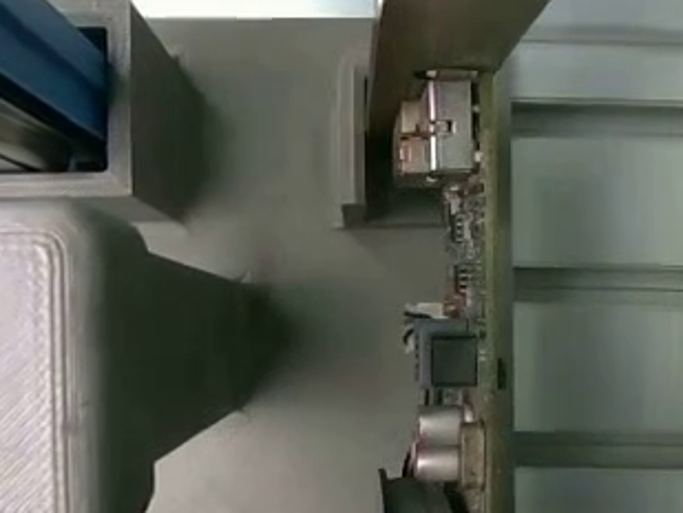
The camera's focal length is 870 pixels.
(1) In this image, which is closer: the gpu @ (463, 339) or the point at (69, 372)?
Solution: The point at (69, 372) is closer to the camera.
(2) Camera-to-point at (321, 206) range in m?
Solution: That's 0.208 metres.
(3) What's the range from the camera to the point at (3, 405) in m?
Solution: Roughly 0.065 metres.
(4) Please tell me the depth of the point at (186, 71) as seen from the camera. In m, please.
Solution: Close to 0.210 metres.
